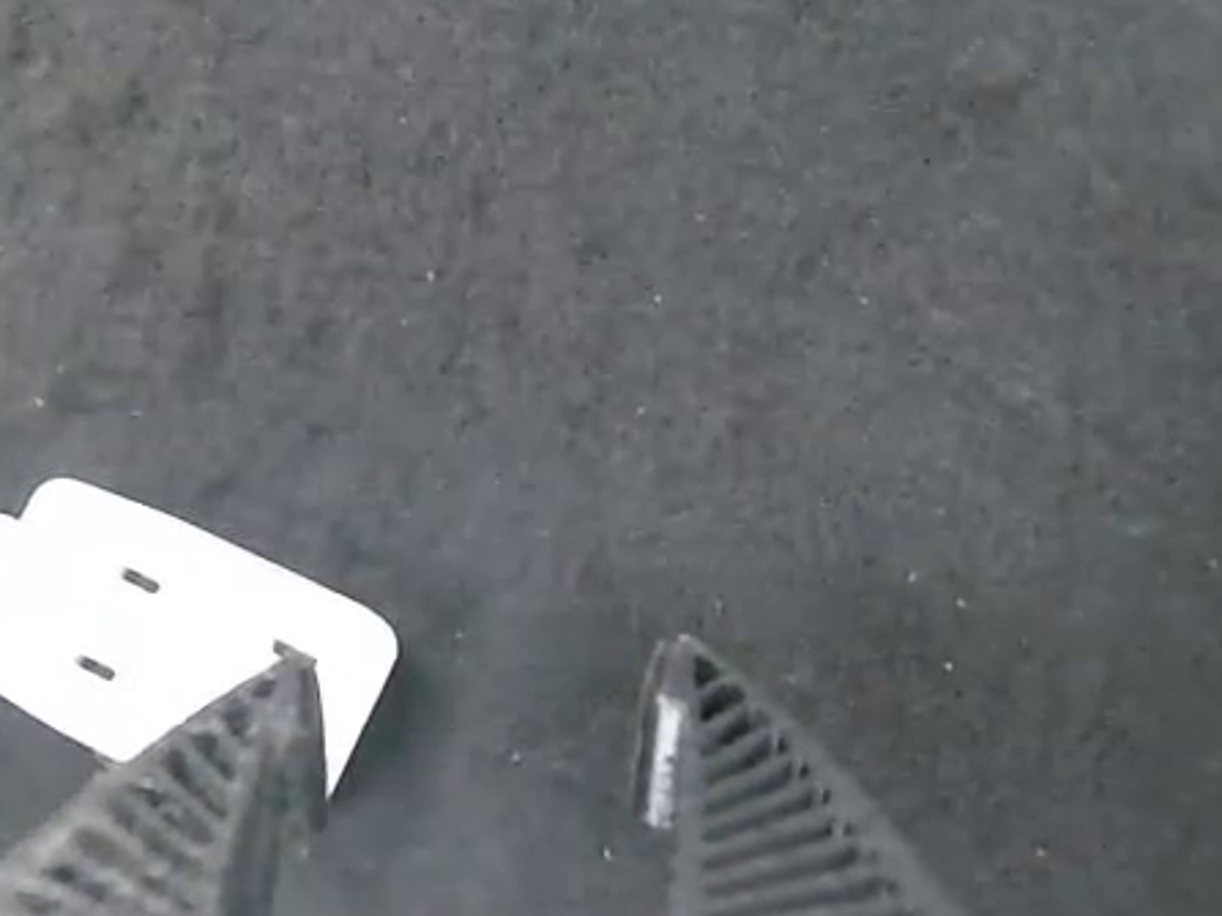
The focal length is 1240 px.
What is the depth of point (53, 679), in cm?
15.0
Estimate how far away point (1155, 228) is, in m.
0.167
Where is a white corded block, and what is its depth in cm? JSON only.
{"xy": [116, 616], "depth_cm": 14.9}
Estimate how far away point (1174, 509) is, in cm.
16.1
